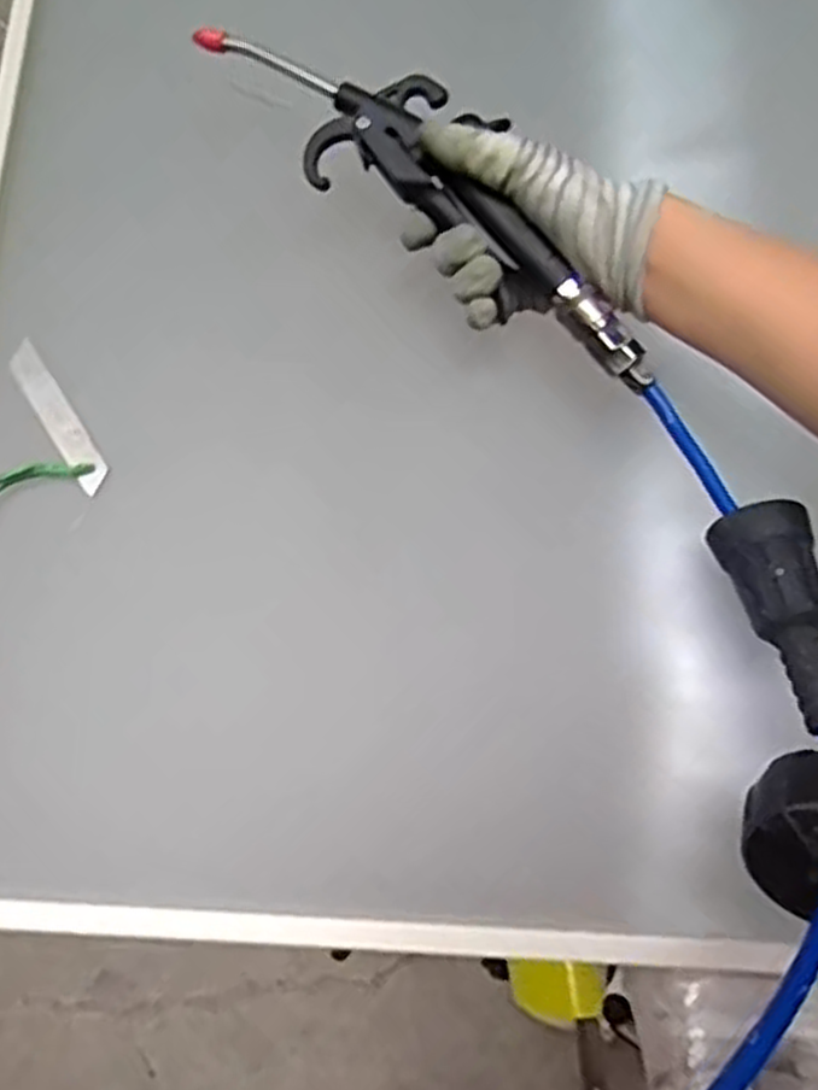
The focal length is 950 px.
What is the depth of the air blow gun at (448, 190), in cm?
50.4
